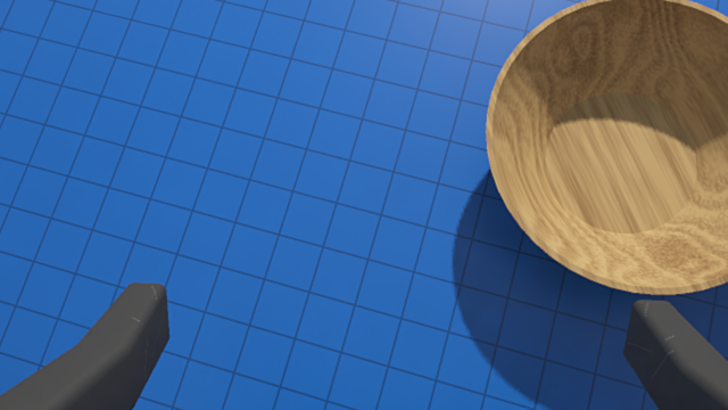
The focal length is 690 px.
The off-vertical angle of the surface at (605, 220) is 90°.
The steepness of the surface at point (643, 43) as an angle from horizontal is 49°.
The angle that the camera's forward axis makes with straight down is 15°.
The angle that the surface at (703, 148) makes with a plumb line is 46°.
